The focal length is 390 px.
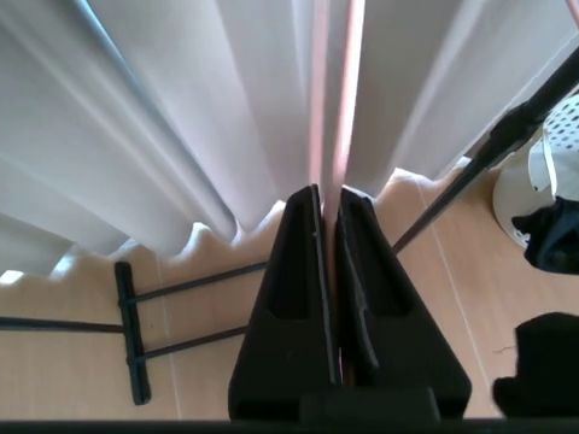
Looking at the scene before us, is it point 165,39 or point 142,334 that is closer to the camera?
point 165,39

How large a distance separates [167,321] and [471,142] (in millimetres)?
988

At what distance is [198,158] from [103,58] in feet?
0.927

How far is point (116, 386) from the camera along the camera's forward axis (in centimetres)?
112.7

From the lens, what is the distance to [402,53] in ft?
2.130

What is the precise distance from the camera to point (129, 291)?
1.199 meters

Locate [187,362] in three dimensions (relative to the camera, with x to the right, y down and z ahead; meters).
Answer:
(-0.294, 0.422, 1.140)

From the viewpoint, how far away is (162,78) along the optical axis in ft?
1.811

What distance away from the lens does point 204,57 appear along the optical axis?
0.575 m

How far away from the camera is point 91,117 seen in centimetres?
61.4

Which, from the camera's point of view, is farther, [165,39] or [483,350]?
[483,350]

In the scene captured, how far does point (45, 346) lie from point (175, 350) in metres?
0.397

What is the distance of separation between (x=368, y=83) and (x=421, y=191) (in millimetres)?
575

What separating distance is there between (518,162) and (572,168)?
0.804ft

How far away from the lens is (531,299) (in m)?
1.106

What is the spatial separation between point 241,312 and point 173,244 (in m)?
0.294

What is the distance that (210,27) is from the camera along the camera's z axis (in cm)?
54.3

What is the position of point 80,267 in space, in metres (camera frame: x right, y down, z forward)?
(-0.653, 0.157, 1.235)

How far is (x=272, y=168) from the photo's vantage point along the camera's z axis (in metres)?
1.013

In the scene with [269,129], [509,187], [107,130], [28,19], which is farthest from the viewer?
[509,187]

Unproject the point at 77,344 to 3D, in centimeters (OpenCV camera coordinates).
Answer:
(-62.6, 37.8, 116.8)

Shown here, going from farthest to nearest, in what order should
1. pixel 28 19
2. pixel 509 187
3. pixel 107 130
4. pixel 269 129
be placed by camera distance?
pixel 509 187 → pixel 269 129 → pixel 107 130 → pixel 28 19

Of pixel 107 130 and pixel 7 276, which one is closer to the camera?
pixel 107 130
